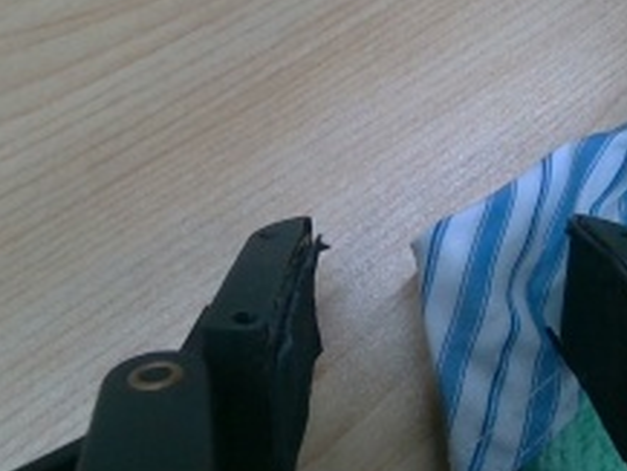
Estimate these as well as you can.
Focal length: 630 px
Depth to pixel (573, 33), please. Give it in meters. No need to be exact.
0.13 m

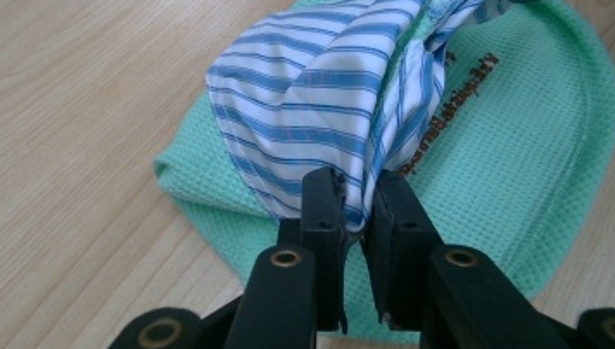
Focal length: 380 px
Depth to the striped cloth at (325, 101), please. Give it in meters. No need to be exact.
0.10 m

